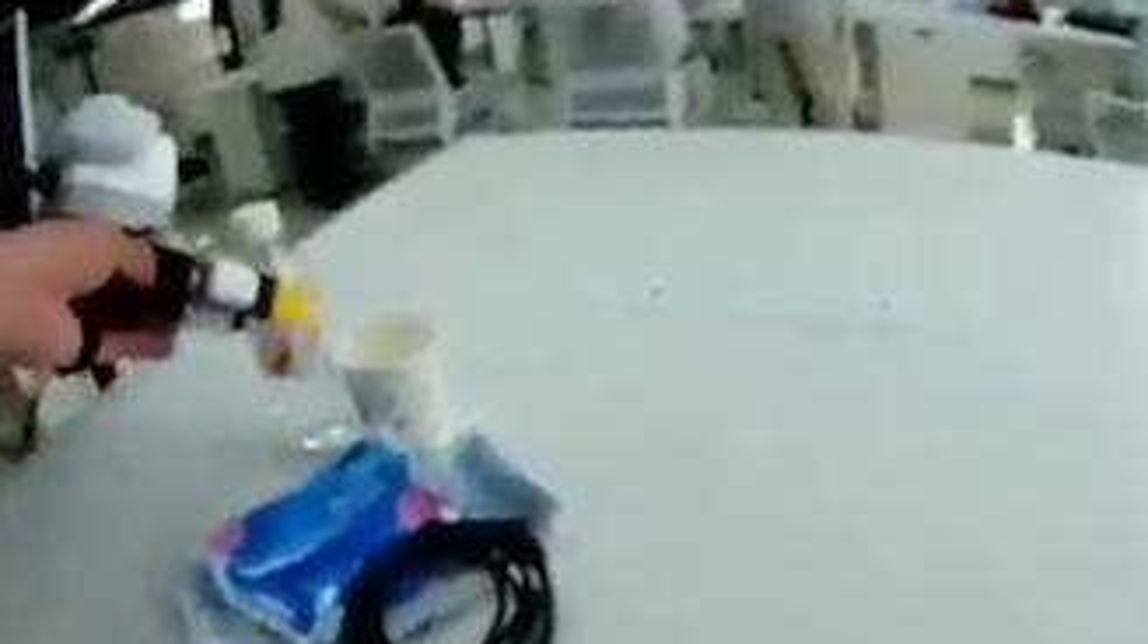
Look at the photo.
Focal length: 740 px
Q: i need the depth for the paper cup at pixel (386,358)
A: 48.7 cm.
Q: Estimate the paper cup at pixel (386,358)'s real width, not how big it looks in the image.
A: 5.7 cm.
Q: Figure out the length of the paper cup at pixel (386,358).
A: 8.6 cm.
